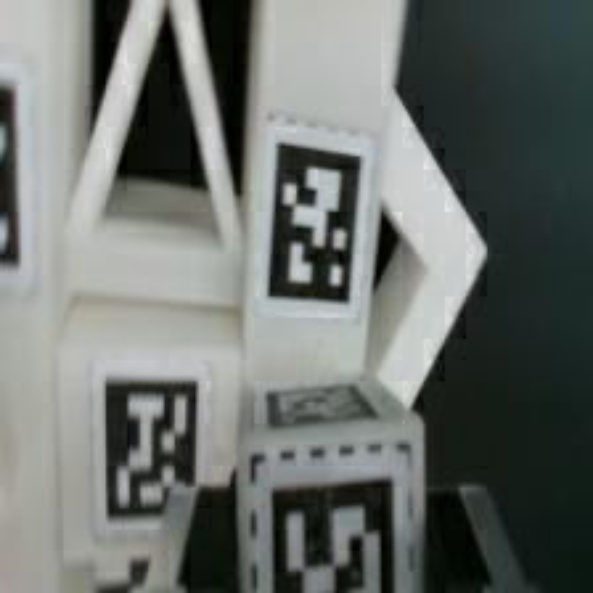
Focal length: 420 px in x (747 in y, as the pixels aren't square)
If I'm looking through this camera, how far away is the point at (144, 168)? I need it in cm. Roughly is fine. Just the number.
18
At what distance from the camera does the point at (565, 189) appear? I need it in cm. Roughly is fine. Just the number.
22
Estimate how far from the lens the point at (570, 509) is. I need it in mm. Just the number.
269
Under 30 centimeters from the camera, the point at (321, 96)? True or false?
True
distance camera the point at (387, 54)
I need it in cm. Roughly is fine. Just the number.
13
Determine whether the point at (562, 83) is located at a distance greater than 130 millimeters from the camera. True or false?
True
